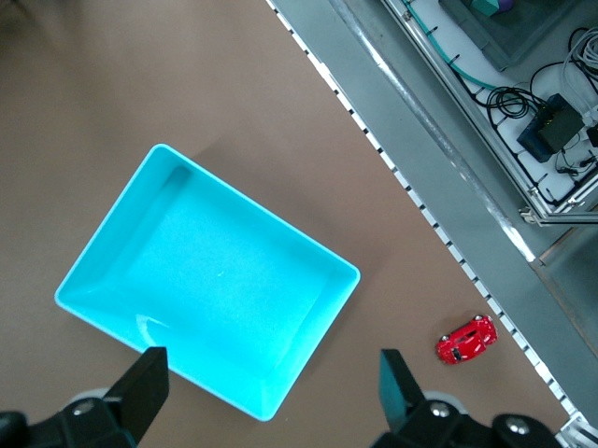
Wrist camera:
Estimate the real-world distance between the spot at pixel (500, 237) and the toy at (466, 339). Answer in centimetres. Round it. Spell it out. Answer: Ninety-nine centimetres.
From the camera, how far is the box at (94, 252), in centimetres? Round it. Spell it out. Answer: Forty-seven centimetres.
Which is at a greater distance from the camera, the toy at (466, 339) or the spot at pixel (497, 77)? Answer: The spot at pixel (497, 77).
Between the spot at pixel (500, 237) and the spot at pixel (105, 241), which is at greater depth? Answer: The spot at pixel (500, 237).
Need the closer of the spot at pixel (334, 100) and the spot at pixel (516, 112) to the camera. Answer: The spot at pixel (334, 100).
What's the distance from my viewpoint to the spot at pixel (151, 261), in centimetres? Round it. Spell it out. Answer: Fifty-five centimetres.
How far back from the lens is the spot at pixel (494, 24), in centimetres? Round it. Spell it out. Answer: One hundred thirty centimetres.
